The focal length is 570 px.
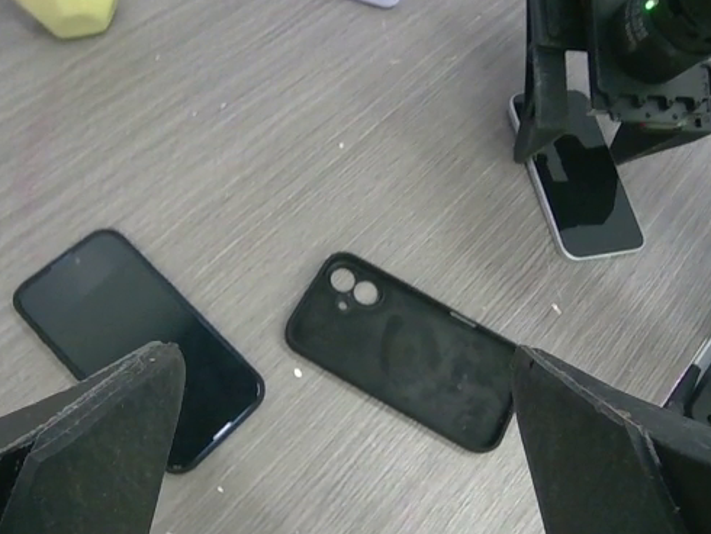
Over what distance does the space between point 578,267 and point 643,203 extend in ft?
0.288

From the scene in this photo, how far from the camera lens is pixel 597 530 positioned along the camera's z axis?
98mm

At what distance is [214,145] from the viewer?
0.404m

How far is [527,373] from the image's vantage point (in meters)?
0.139

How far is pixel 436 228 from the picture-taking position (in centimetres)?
40.6

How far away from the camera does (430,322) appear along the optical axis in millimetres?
373

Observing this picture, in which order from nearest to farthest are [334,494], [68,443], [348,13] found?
[68,443] < [334,494] < [348,13]

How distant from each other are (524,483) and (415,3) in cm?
39.0

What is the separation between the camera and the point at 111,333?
1.088 ft

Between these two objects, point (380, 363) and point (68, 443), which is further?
point (380, 363)

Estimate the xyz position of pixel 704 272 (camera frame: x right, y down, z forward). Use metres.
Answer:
(0.266, 0.004, 0.429)

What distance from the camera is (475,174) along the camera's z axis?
16.93 inches

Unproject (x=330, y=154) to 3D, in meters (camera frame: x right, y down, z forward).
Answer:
(-0.018, -0.081, 0.417)

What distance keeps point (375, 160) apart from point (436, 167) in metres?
0.046

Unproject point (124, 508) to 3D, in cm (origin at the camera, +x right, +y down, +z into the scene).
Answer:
(-4.6, 4.8, 11.0)

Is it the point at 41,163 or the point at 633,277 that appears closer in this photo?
the point at 41,163

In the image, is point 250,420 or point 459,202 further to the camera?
point 459,202

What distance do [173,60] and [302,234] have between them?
0.557ft

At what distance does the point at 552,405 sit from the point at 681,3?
0.271m

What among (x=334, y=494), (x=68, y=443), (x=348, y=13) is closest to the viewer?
(x=68, y=443)

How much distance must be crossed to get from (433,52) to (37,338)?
1.181ft

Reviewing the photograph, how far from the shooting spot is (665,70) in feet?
1.092

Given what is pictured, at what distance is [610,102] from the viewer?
34.8 centimetres
